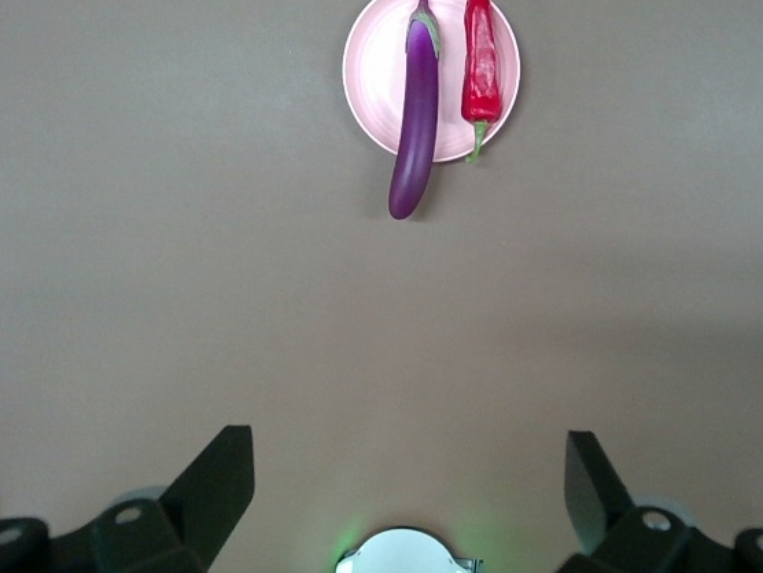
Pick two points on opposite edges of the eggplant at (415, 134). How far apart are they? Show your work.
Actual size ≈ 22.4 cm
Edges: (407, 216), (429, 9)
Size in pixels = √((429 - 407)² + (216 - 9)²) = 208 px
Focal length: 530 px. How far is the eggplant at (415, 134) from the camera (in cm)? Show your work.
Depth = focal length × actual size / size in pixels = 530 × 22.4 / 208 = 57.1 cm
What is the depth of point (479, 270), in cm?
65.5
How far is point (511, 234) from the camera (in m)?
0.645
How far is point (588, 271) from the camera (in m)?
0.649
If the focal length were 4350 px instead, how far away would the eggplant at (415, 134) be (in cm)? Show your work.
Depth = focal length × actual size / size in pixels = 4350 × 22.4 / 208 = 468.5 cm
